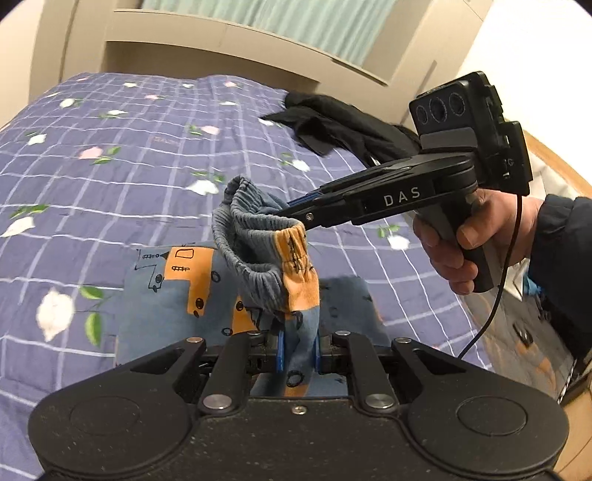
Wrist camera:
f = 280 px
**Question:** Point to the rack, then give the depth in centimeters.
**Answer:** no rack in this image

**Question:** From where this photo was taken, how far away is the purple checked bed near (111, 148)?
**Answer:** 38 cm

